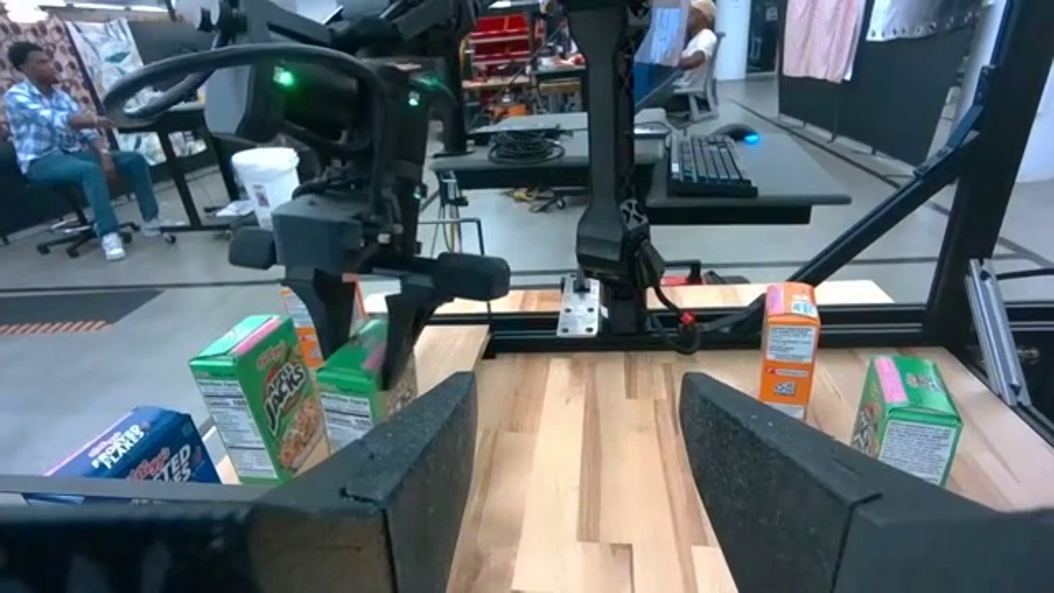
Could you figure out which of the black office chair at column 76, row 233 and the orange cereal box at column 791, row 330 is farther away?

black office chair

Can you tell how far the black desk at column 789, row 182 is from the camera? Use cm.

104.8

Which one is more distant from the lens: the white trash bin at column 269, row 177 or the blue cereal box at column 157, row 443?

white trash bin

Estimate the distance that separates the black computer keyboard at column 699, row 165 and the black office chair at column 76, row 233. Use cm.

488.2

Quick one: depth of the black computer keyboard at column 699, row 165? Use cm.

106.8

